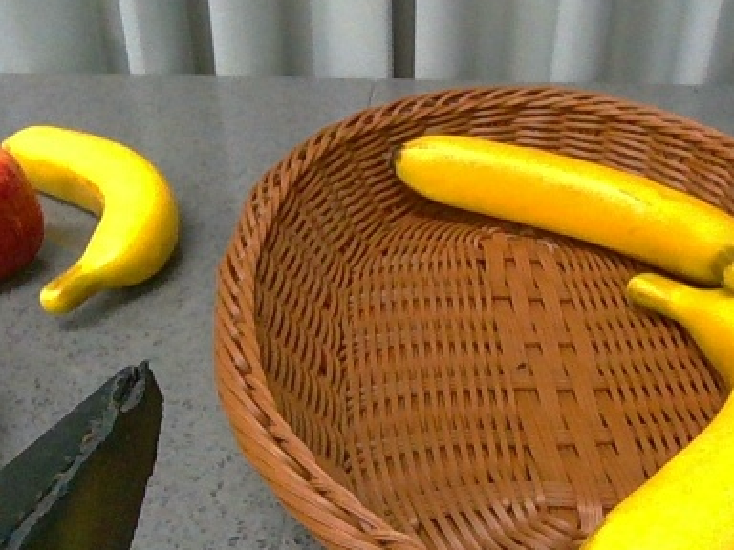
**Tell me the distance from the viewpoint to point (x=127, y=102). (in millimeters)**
594 millimeters

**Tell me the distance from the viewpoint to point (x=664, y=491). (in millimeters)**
224 millimeters

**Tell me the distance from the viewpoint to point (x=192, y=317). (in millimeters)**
367 millimeters

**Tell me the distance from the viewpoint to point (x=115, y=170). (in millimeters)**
414 millimeters

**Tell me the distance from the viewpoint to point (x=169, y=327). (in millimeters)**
362 millimeters

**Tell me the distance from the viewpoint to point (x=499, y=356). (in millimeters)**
324 millimeters

